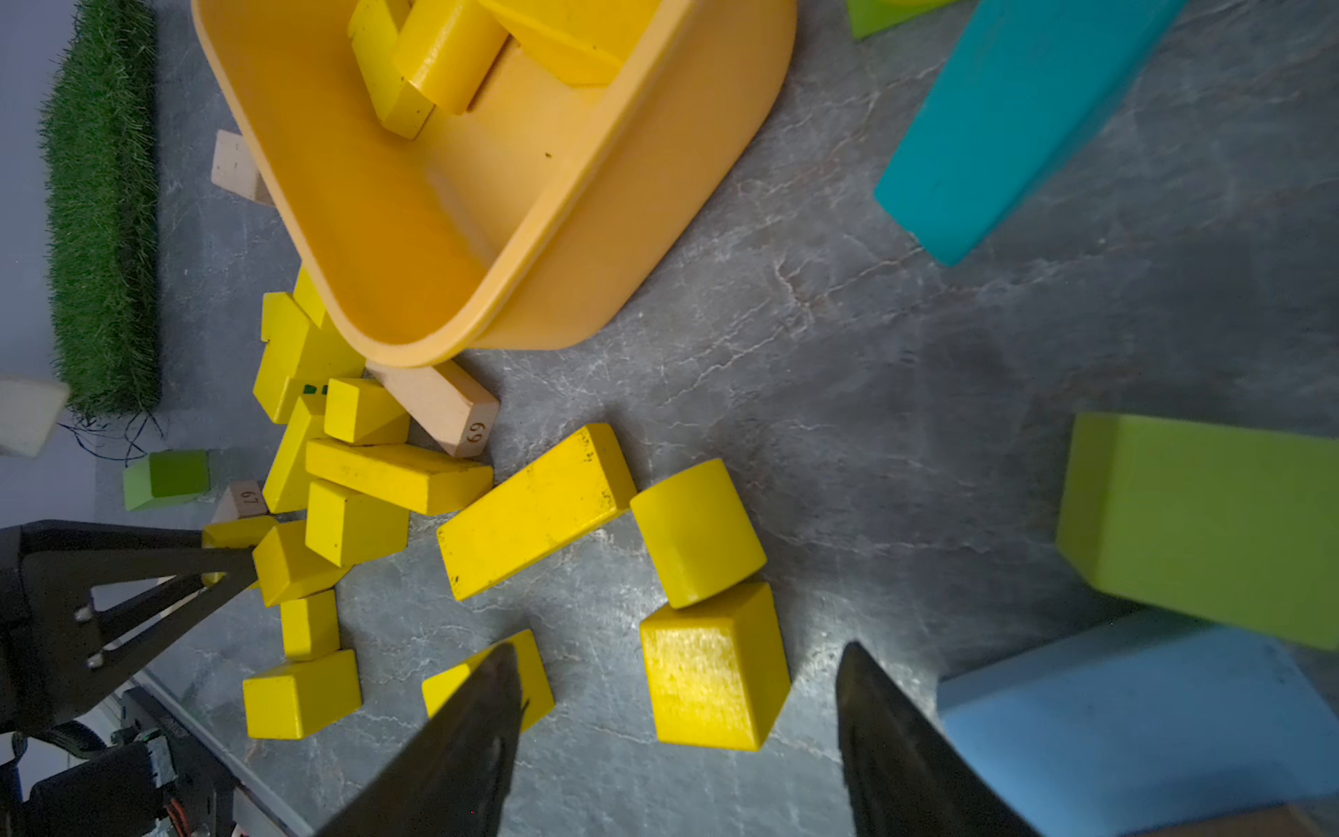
> please estimate depth for the smooth yellow cylinder @ (453, 39)
Approx. 17.6 cm
> I'm wondering whether the yellow block @ (574, 489) is less wide than 5.2 cm. True or false?
True
> For the log: distance between the yellow block @ (574, 489) and the smooth yellow cylinder @ (453, 39)?
Approx. 16.3 cm
> Now find how far the yellow cube @ (300, 695) is from the plain tan wooden block @ (439, 393).
Approx. 16.2 cm
> Tell me how long the yellow cube @ (300, 695) is, end to end.
Approx. 5.9 cm
> I'd like the distance from the camera to the yellow cube @ (300, 695).
Approx. 22.6 cm
